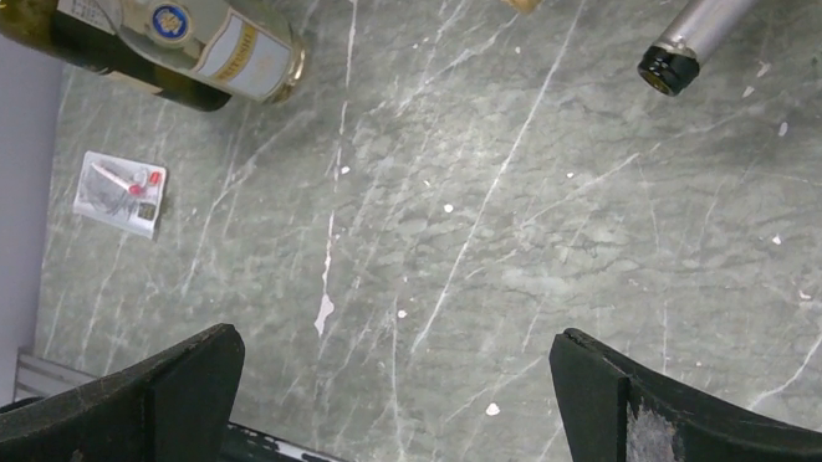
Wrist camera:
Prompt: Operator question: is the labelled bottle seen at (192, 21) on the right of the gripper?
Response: nope

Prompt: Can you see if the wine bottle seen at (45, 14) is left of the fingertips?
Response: yep

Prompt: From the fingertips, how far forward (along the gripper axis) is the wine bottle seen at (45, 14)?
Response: 33.7 cm

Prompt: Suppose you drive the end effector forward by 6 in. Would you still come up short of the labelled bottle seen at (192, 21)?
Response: yep

